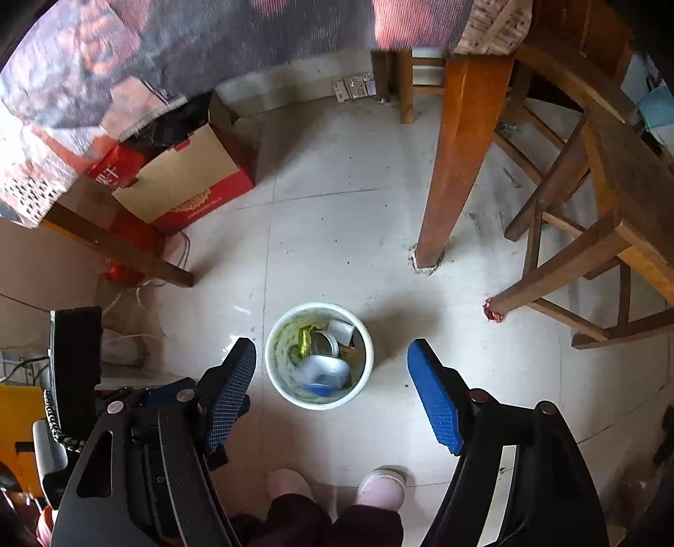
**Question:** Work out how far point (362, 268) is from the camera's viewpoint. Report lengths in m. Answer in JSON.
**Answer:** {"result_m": 0.617}

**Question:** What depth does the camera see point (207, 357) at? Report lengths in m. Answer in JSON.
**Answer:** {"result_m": 0.633}

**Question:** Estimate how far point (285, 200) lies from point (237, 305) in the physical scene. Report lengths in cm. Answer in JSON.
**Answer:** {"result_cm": 32.6}

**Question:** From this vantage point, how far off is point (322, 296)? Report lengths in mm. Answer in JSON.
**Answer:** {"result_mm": 618}

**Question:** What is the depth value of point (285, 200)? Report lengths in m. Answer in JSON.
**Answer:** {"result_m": 0.721}

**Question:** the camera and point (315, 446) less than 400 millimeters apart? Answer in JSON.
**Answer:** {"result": false}

